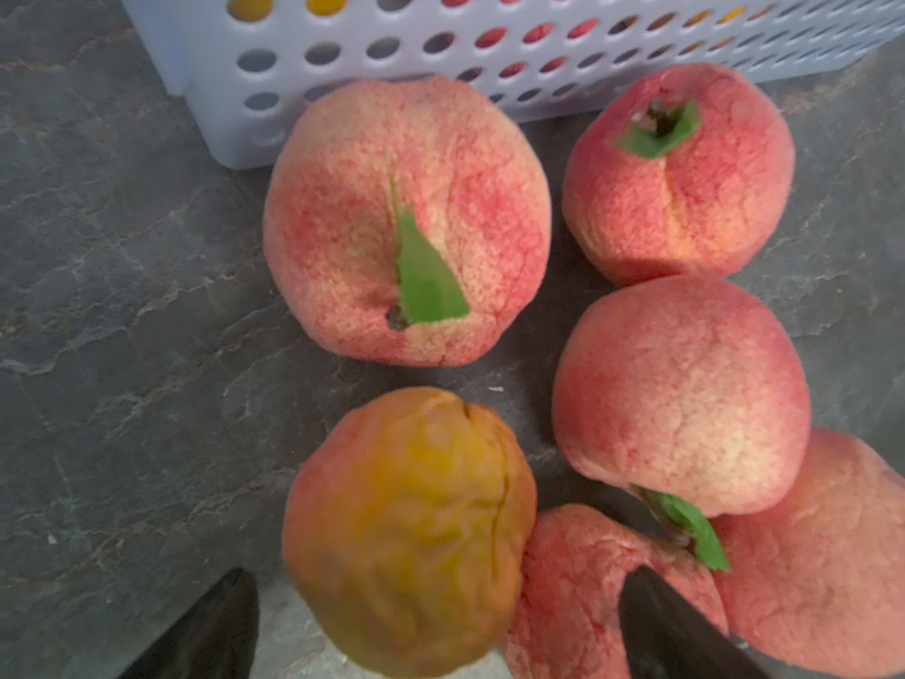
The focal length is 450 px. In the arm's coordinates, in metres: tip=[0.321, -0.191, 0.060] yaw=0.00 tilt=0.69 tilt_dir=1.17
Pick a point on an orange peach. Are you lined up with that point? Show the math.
Orange peach: at (410, 532)
Going straight down, the gripper lands at: (437, 585)
Gap right in the image ≈ -0.008 m
Gap up in the image ≈ 0.012 m
Image right, in the arm's axes = (cos(yaw), sin(yaw)) = (cos(0.00), sin(0.00)) = (1.000, 0.000)
Image up, in the arm's axes = (-sin(yaw), cos(yaw)) = (0.000, 1.000)
Move = gap right · image right + gap up · image up = -0.008 · (1.000, 0.000) + 0.012 · (0.000, 1.000) = (-0.008, 0.012) m
Goal = tip + move = (0.321, -0.191) + (-0.008, 0.012) = (0.313, -0.179) m
Distance to move = √((-0.008)² + 0.012²) = 0.014 m
Lined up (within 0.02 m)? 0.014 < 0.02, so yes
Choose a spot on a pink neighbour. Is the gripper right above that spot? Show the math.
Pink neighbour: at (570, 622)
Going straight down, the gripper lands at: (437, 585)
Gap right in the image ≈ 0.038 m
Gap up in the image ≈ -0.015 m
Image right, in the arm's axes = (cos(yaw), sin(yaw)) = (cos(0.00), sin(0.00)) = (1.000, 0.000)
Image up, in the arm's axes = (-sin(yaw), cos(yaw)) = (0.000, 1.000)
Move = gap right · image right + gap up · image up = 0.038 · (1.000, 0.000) + (-0.015) · (0.000, 1.000) = (0.038, -0.015) m
Goal = tip + move = (0.321, -0.191) + (0.038, -0.015) = (0.359, -0.206) m
Distance to move = √(0.038² + (-0.015)²) = 0.041 m
Lined up (within 0.02 m)? 0.041 ≥ 0.02, so no
